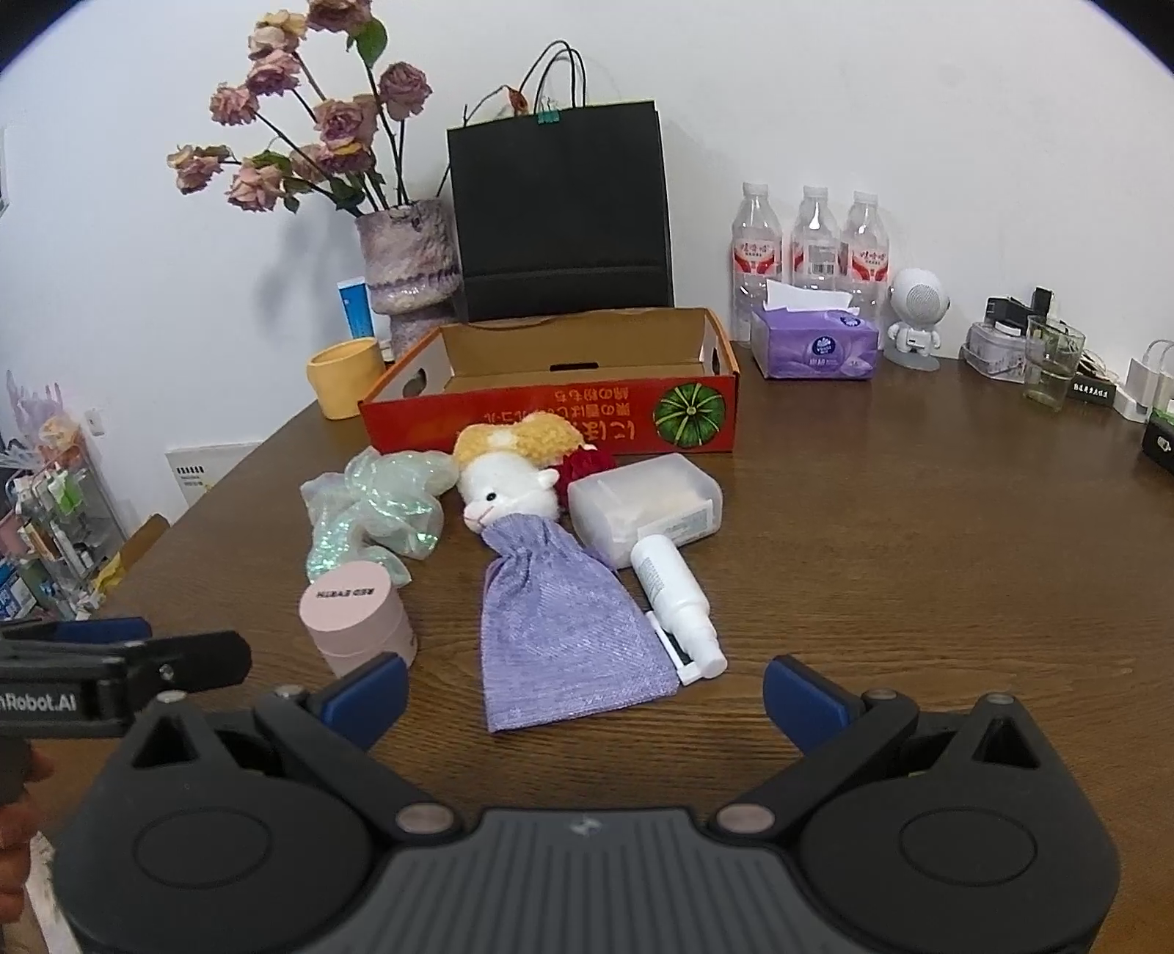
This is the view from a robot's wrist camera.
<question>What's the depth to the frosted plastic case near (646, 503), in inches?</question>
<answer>13.3 inches</answer>
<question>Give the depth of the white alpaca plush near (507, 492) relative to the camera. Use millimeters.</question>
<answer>351 millimeters</answer>
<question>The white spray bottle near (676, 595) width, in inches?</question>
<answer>1.2 inches</answer>
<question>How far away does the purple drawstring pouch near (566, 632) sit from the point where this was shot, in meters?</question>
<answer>0.294 meters</answer>
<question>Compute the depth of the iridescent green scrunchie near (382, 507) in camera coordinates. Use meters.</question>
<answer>0.353 meters</answer>
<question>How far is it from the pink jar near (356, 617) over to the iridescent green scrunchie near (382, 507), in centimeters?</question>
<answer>11.3 centimeters</answer>
